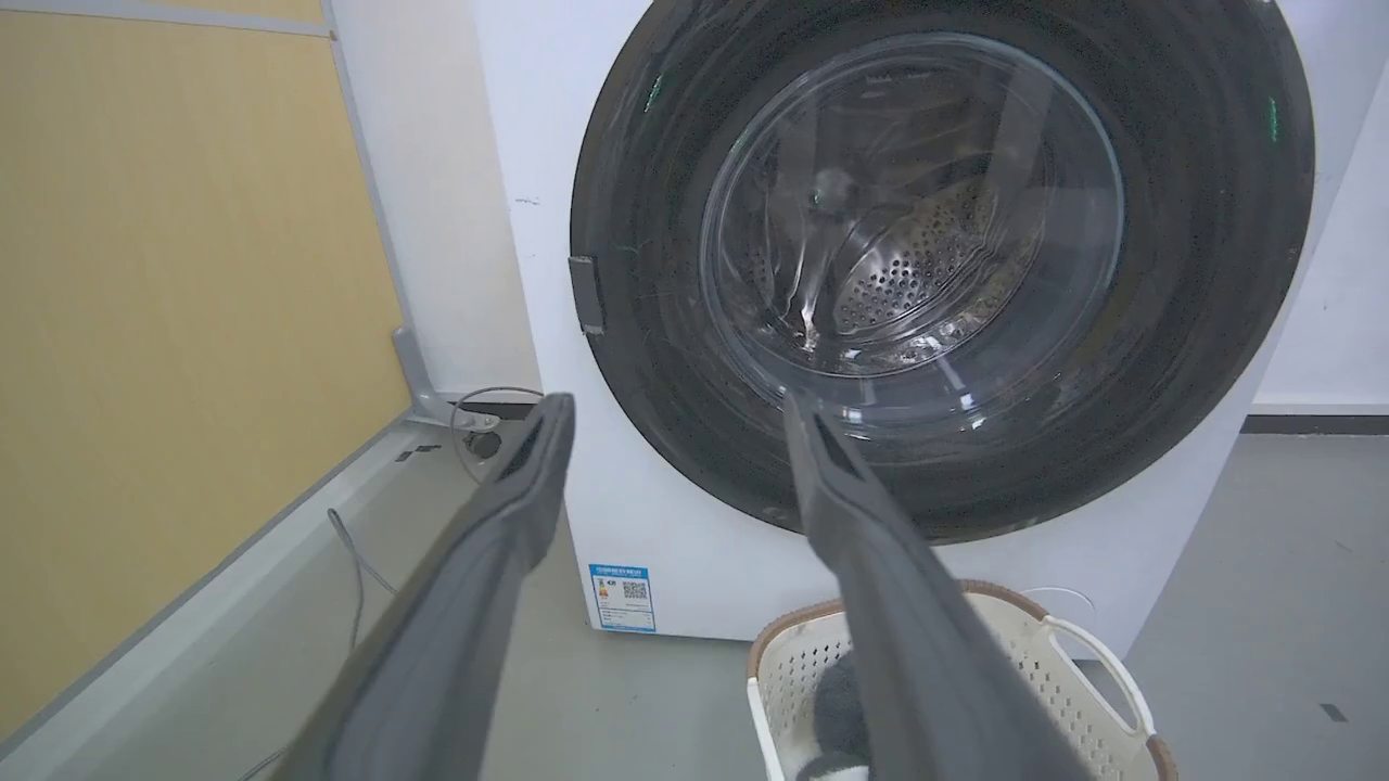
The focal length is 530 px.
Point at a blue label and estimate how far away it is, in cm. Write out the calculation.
Pixel: (622, 593)
Edge pixels: (593, 601), (651, 595)
Span in pixels = sqrt((651 - 593)**2 + (601 - 595)**2) = 58 px
True span ~ 7.2 cm
Distance from the camera = focal length * true span / span in pixels = 530 * 7.2 / 58 = 65.8 cm
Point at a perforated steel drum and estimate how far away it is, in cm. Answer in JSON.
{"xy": [912, 272], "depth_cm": 45.9}
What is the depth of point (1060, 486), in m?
0.420
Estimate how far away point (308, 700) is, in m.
0.620
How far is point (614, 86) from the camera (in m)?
0.351
